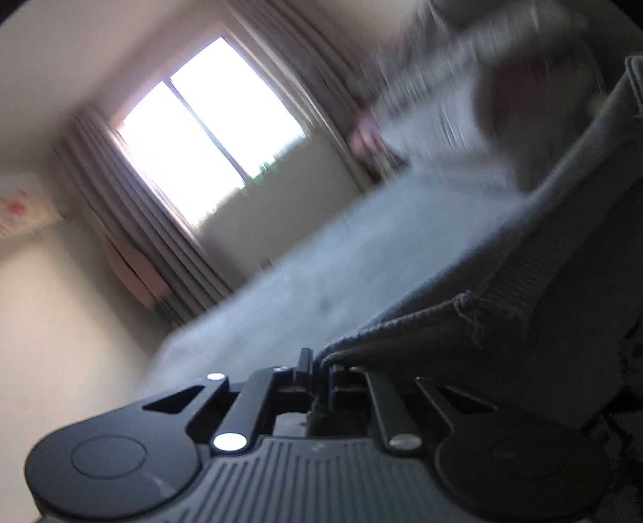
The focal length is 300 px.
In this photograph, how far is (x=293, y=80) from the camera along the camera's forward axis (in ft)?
5.997

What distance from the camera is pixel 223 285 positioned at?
2305 mm

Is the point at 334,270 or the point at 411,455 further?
the point at 334,270

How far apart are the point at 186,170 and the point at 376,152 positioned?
1540 mm

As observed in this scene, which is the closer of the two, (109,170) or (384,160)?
(384,160)

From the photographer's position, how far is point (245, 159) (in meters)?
2.225

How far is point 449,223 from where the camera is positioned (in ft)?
1.936

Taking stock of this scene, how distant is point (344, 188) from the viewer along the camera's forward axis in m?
2.198

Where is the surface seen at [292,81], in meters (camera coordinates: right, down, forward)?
(-0.178, -1.485, 1.840)

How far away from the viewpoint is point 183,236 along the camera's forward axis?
2187 millimetres

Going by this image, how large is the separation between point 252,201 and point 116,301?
1.368 meters

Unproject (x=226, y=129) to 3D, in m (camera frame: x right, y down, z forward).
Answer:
(-0.734, -1.249, 2.136)

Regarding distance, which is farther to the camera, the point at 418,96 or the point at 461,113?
the point at 418,96

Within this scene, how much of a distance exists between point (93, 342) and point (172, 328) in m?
0.783

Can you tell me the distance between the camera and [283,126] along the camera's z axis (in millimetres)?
2178

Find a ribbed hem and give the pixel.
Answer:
(523, 314)

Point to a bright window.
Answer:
(209, 121)

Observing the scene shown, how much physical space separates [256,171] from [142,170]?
0.991 meters

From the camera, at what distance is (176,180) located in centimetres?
221.9
